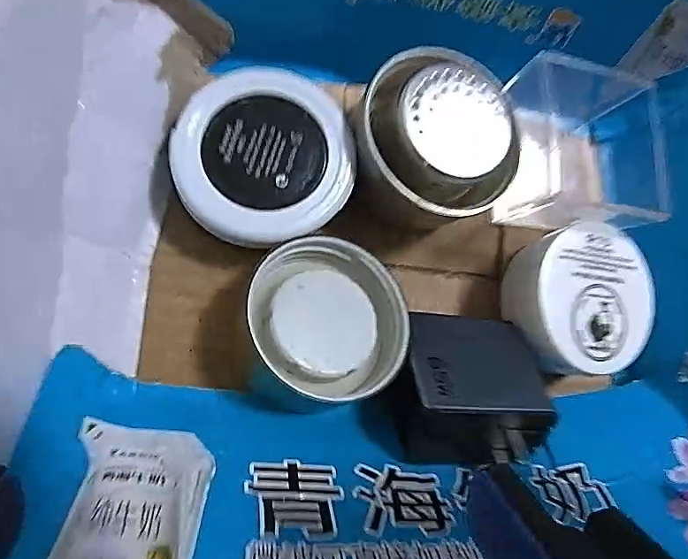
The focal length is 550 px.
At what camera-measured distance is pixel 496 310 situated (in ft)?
0.837

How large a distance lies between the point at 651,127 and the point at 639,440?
15.9cm

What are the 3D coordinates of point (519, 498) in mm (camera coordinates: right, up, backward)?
(36, -42, -97)

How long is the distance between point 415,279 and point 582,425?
0.342 ft

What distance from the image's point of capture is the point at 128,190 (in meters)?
0.201

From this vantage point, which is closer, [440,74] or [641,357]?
[440,74]

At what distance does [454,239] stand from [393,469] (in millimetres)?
114

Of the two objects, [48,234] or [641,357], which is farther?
[641,357]

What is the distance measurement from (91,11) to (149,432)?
0.159 metres

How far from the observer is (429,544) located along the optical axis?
159 mm

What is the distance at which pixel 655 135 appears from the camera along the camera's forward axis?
252mm

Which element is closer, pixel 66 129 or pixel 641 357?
pixel 66 129

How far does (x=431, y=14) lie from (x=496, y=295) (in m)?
0.132

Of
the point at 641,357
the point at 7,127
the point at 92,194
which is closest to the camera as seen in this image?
the point at 7,127

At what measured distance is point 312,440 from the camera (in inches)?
7.72

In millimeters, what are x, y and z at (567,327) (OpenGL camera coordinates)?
(94, -19, -213)

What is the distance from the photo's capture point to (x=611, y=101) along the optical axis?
247mm

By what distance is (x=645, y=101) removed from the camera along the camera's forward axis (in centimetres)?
25.1

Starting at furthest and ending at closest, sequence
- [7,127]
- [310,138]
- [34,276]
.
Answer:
1. [310,138]
2. [34,276]
3. [7,127]

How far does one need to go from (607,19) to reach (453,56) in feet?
0.281

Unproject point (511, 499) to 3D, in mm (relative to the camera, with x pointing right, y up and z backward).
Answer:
(35, -42, -97)

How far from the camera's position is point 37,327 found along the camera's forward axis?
0.528 feet

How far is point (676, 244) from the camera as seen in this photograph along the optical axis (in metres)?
0.242
